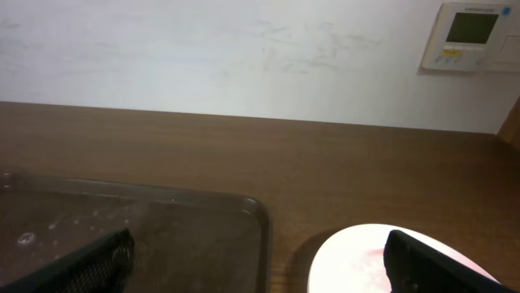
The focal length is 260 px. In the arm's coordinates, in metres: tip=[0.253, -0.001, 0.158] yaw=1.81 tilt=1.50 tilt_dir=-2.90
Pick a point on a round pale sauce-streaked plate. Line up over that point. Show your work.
Round pale sauce-streaked plate: pixel (347, 267)
Where the gripper would land: below the picture
Gap right in the picture ≈ 0.102 m
Gap up in the picture ≈ 0.116 m
Picture right, in the arm's axes = (cos(yaw), sin(yaw)) = (cos(1.81), sin(1.81)) = (-0.237, 0.972)
Picture up, in the arm's axes = (-sin(yaw), cos(yaw)) = (-0.972, -0.237)
Move = gap right × picture right + gap up × picture up = 0.102 × (-0.237, 0.972) + 0.116 × (-0.972, -0.237) = (-0.137, 0.072) m
New position = tip + move = (0.253, -0.001) + (-0.137, 0.072) = (0.116, 0.071) m
Length of the move = √((-0.137)² + 0.072²) = 0.155 m
Lined up before moving (within 0.02 m)? 0.155 ≥ 0.02, so no
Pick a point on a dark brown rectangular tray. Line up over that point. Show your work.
Dark brown rectangular tray: pixel (201, 231)
Where the gripper would land: below the picture
Gap right in the picture ≈ -0.061 m
Gap up in the picture ≈ 0.160 m
Picture right, in the arm's axes = (cos(yaw), sin(yaw)) = (cos(1.81), sin(1.81)) = (-0.237, 0.972)
Picture up, in the arm's axes = (-sin(yaw), cos(yaw)) = (-0.972, -0.237)
Move = gap right × picture right + gap up × picture up = -0.061 × (-0.237, 0.972) + 0.160 × (-0.972, -0.237) = (-0.141, -0.097) m
New position = tip + move = (0.253, -0.001) + (-0.141, -0.097) = (0.112, -0.098) m
Length of the move = √((-0.141)² + (-0.097)²) = 0.171 m
Lined up before moving (within 0.02 m)? 0.171 ≥ 0.02, so no
